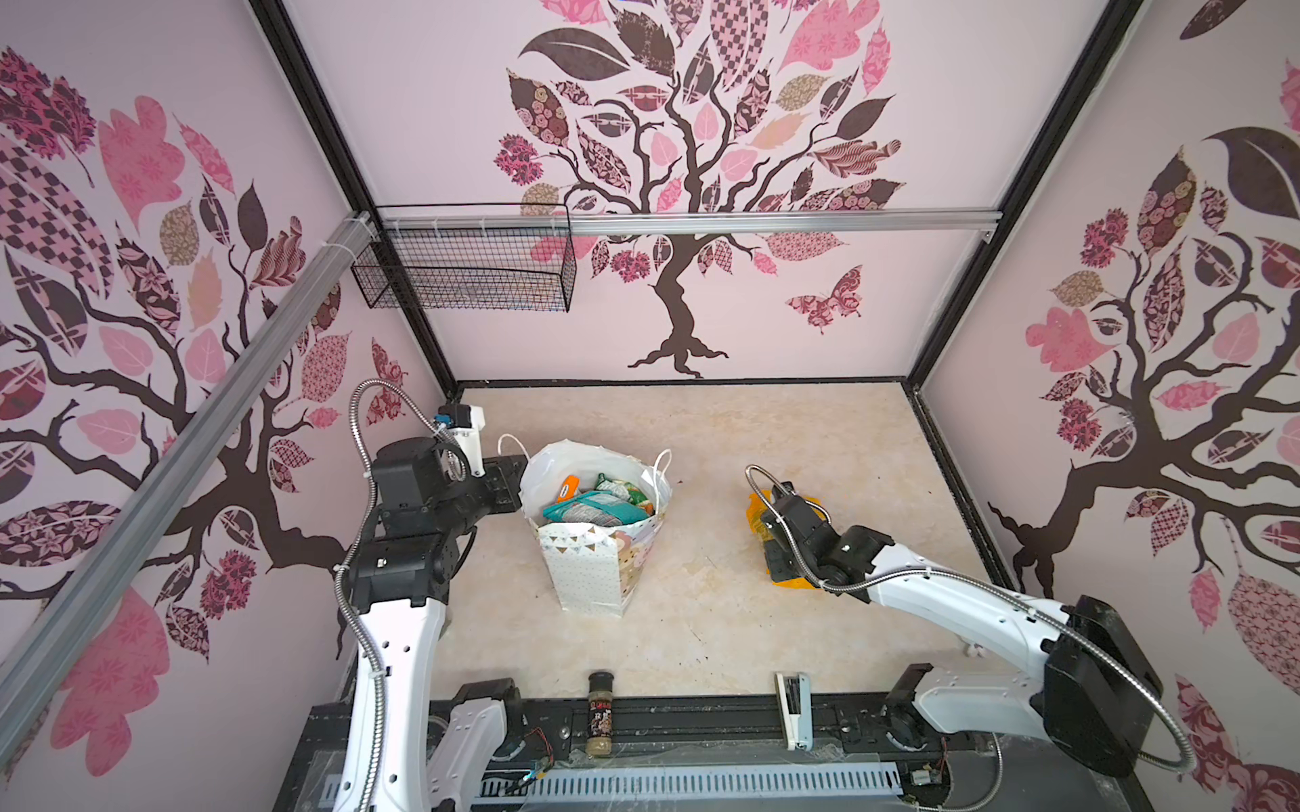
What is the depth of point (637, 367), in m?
1.235
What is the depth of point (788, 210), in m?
0.954
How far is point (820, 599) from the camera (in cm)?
88.6
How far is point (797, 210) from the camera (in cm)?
95.4
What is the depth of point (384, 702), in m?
0.400
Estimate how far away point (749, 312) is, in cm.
114.7
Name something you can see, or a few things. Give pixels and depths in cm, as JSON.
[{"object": "black wire basket", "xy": [427, 268], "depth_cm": 122.8}, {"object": "spice bottle black cap", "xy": [600, 705], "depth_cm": 74.9}]
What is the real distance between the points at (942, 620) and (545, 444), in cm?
57.9
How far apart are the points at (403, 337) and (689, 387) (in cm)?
66.1
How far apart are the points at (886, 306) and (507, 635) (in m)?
1.063
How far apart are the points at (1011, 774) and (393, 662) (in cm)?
85.7
